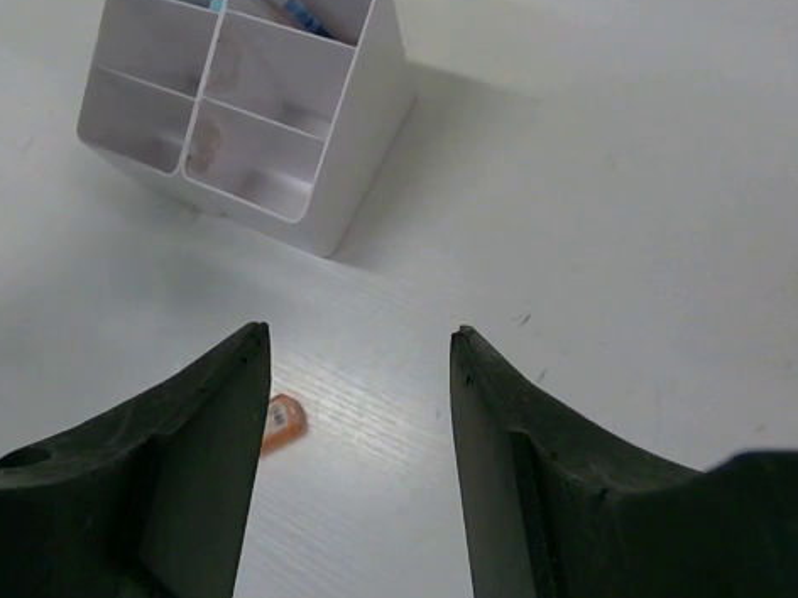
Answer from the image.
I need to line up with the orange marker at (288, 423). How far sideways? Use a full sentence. The sideways correction needed to align the end effector with the orange marker at (288, 423) is 5.4 centimeters to the left.
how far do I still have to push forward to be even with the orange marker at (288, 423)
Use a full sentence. The forward distance from the fingertips along the tool axis to the orange marker at (288, 423) is 10.3 centimeters.
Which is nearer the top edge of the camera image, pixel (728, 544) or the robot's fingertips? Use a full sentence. The robot's fingertips are nearer the top of the camera image than pixel (728, 544).
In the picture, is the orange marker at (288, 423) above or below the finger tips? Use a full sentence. The orange marker at (288, 423) appears below the finger tips in the picture.
